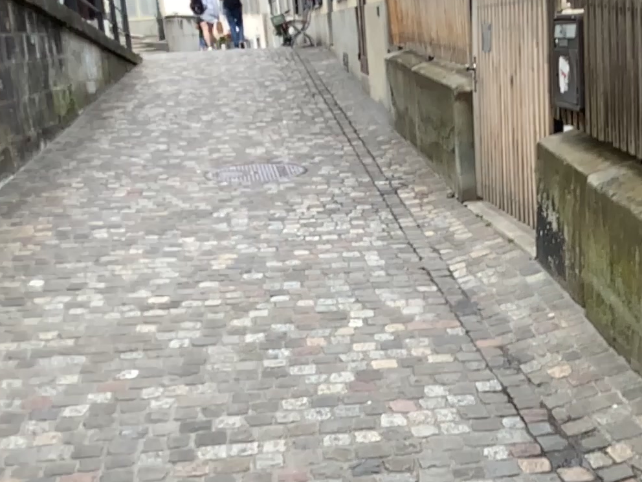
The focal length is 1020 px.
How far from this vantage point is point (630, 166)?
381 cm

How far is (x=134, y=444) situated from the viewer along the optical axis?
330cm

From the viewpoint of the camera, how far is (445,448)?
3.12 m

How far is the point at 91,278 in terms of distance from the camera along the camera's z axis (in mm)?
5113

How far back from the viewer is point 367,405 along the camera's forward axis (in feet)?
11.4

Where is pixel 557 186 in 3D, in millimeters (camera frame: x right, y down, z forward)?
(1020, -239, 4386)

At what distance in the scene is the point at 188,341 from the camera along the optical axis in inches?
165

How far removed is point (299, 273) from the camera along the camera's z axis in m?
5.00

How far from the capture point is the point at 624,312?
3574mm

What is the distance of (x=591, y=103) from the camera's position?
412 cm
